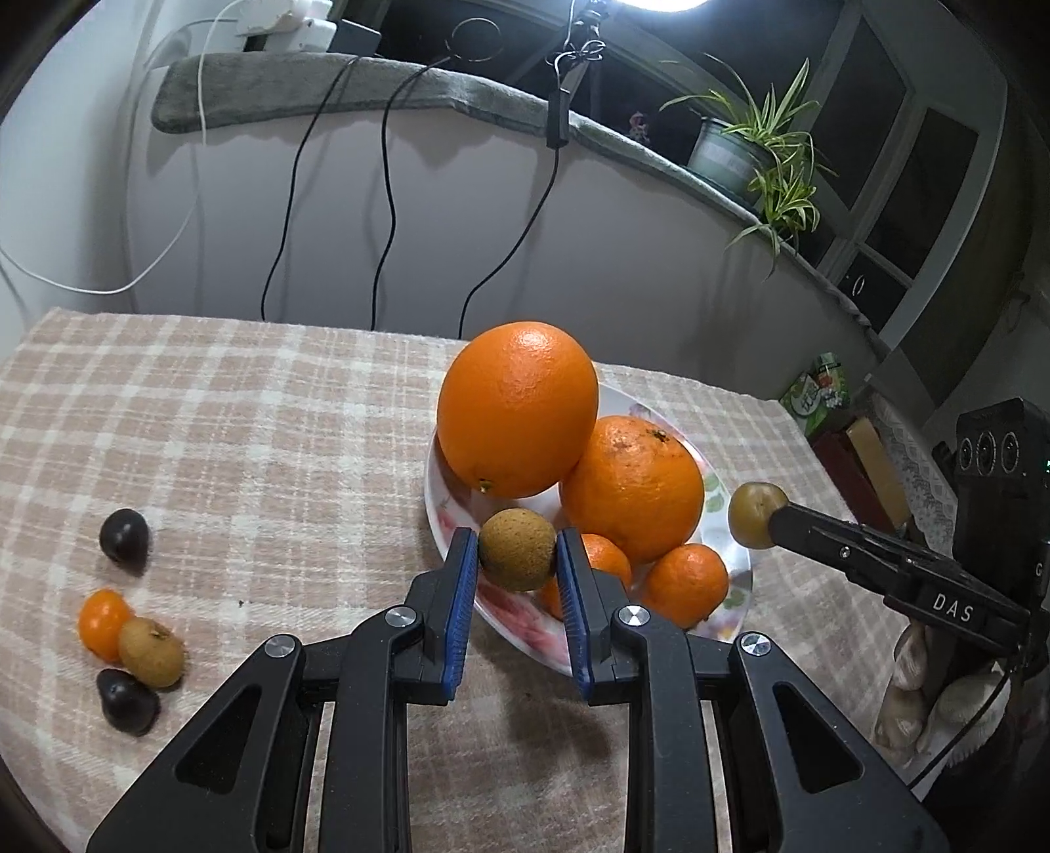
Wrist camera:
1. Which of these two is further from the camera: the large orange seen at (519, 392), the kiwi seen at (516, 540)?
The large orange
2. Estimate the large orange seen at (519, 392)'s real width, not how big it looks in the image. A rough figure will do. Write numbers in words.
Six centimetres
3. Estimate how far the brown fruit seen at (753, 502) lies from the large orange seen at (519, 392) in the physical scene. A rough figure will do. Write numbers in words.
Twelve centimetres
4. How far is the brown fruit seen at (753, 502) from me, looking through this camera? A rough figure will do. Write numbers in words.
Sixteen centimetres
